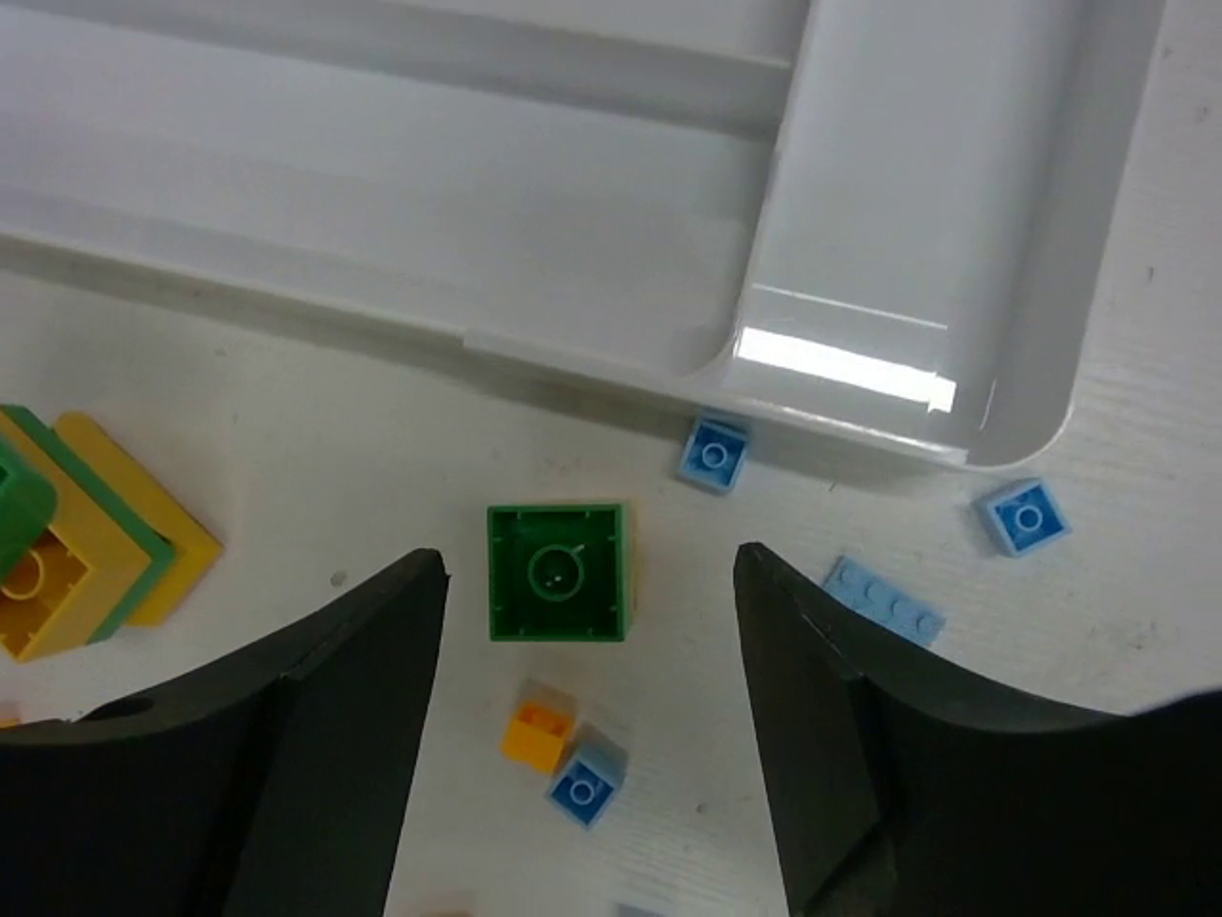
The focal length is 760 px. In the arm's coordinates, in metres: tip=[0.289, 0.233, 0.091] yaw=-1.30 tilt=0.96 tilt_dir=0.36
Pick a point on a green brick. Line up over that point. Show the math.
Green brick: at (558, 558)
Going straight down, the gripper lands at: (606, 556)
Error right in the image ≈ -0.012 m
Error up in the image ≈ -0.001 m
Image right, in the arm's axes = (cos(yaw), sin(yaw)) = (cos(-1.30), sin(-1.30)) = (0.267, -0.964)
Image up, in the arm's axes = (-sin(yaw), cos(yaw)) = (0.964, 0.267)
Move = error right × image right + error up × image up = -0.012 × (0.267, -0.964) + (-0.001) × (0.964, 0.267) = (-0.004, 0.011) m
New position = tip + move = (0.289, 0.233) + (-0.004, 0.011) = (0.285, 0.244) m
Distance to move = √((-0.004)² + 0.011²) = 0.012 m
Lined up already (within 0.02 m)? 0.012 < 0.02, so yes
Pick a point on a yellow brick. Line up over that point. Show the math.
Yellow brick: at (149, 501)
Going straight down, the gripper lands at: (606, 556)
Error right in the image ≈ -0.136 m
Error up in the image ≈ 0.015 m
Image right, in the arm's axes = (cos(yaw), sin(yaw)) = (cos(-1.30), sin(-1.30)) = (0.267, -0.964)
Image up, in the arm's axes = (-sin(yaw), cos(yaw)) = (0.964, 0.267)
Move = error right × image right + error up × image up = -0.136 × (0.267, -0.964) + 0.015 × (0.964, 0.267) = (-0.022, 0.135) m
New position = tip + move = (0.289, 0.233) + (-0.022, 0.135) = (0.267, 0.368) m
Distance to move = √((-0.022)² + 0.135²) = 0.137 m
Lined up already (within 0.02 m)? 0.137 ≥ 0.02, so no
